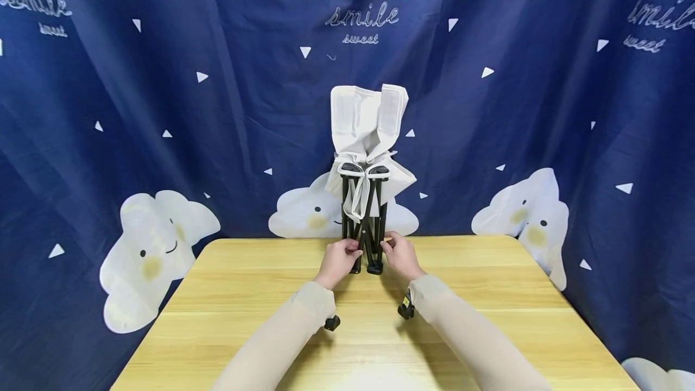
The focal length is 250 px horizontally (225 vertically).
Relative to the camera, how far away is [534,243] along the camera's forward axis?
2.432ft

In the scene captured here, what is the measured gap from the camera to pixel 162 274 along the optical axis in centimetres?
64.7

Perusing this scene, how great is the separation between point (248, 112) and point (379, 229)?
1.517ft

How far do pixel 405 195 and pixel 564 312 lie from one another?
475 millimetres

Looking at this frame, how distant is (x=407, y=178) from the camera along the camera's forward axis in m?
0.560

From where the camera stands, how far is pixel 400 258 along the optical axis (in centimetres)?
58.8

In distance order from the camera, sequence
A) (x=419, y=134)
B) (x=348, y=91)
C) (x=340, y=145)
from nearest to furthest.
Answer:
(x=348, y=91)
(x=340, y=145)
(x=419, y=134)

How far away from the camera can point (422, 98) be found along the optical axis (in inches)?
23.88

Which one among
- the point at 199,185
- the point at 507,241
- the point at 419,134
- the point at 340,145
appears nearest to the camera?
the point at 340,145

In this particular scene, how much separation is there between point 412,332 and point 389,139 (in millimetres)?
478

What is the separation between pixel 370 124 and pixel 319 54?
196 mm

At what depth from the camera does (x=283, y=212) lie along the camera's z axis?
765mm

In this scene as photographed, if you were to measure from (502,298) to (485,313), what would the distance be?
7.6cm

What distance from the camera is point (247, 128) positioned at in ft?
2.082

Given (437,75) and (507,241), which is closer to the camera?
(437,75)

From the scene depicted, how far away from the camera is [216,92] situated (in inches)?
23.13

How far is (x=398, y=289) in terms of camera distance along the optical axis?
647 millimetres

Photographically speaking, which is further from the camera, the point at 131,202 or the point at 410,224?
the point at 410,224

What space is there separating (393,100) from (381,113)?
0.130ft

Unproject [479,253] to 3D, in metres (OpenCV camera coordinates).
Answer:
(0.387, 0.194, 0.764)

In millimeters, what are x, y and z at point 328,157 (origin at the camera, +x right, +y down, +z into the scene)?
(-58, -111, 674)

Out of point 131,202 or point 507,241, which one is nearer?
point 131,202

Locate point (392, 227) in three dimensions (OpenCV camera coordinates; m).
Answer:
(0.135, 0.113, 0.810)
